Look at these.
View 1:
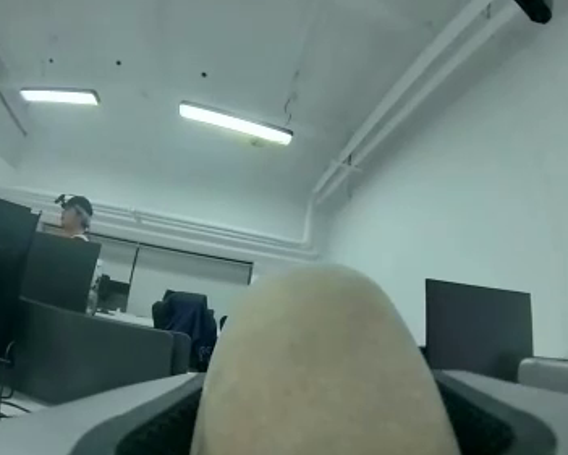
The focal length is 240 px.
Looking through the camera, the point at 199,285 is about 3.5 m away.
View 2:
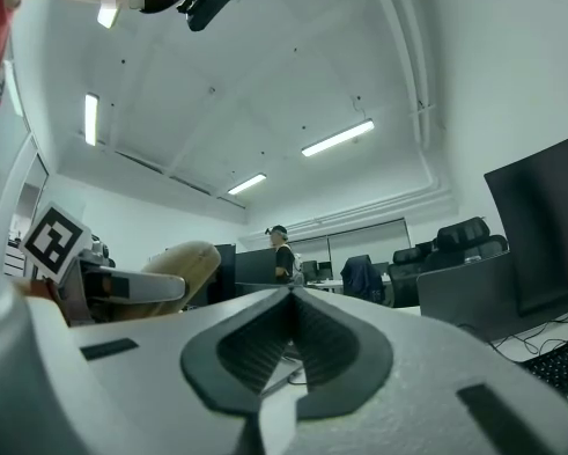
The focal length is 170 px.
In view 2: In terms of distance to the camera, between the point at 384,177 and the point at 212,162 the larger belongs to the point at 212,162.
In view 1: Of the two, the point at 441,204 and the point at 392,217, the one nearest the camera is the point at 441,204.
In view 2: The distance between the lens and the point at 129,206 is 3.2 m.
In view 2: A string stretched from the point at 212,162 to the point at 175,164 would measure 0.9 m.
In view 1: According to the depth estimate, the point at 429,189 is 1.8 m from the camera.
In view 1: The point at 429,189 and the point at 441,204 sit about 0.2 m from each other.
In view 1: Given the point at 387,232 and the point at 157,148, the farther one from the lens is the point at 157,148.
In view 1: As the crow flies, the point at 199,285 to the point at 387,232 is 2.7 m.
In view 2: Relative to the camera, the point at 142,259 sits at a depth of 3.3 m.
